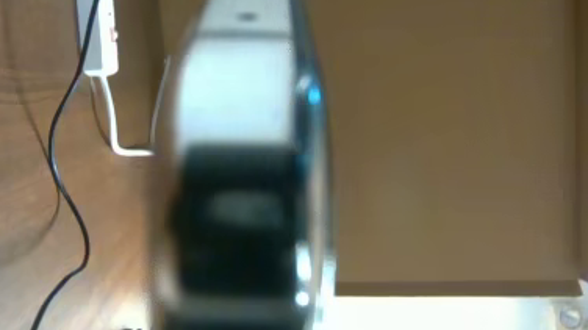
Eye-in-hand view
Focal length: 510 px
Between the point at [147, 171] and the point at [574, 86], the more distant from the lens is the point at [574, 86].
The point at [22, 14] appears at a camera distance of 42.4 centimeters.
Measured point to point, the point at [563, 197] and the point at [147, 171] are 77.0 centimeters apart.
